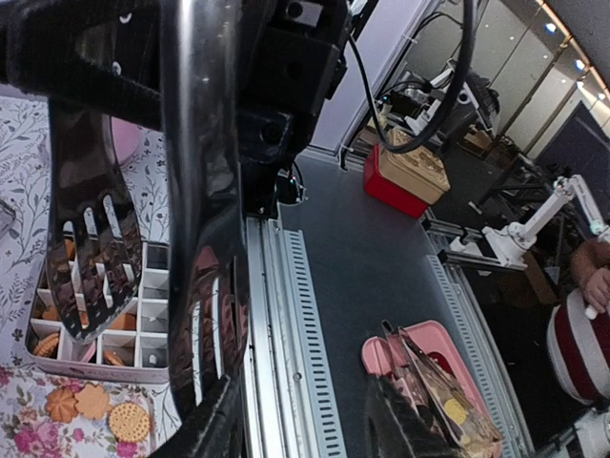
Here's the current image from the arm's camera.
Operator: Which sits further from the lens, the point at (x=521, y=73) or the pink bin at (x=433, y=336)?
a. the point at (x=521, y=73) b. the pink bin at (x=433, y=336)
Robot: a. the point at (x=521, y=73)
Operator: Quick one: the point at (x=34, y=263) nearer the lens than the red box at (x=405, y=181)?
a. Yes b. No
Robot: a. Yes
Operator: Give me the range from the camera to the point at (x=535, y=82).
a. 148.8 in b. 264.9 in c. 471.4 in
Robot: a. 148.8 in
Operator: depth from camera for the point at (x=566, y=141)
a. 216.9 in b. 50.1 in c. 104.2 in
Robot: c. 104.2 in
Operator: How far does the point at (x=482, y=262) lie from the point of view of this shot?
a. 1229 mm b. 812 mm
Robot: b. 812 mm
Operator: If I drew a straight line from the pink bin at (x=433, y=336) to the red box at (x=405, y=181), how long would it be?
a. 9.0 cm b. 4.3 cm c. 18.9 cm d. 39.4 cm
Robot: d. 39.4 cm
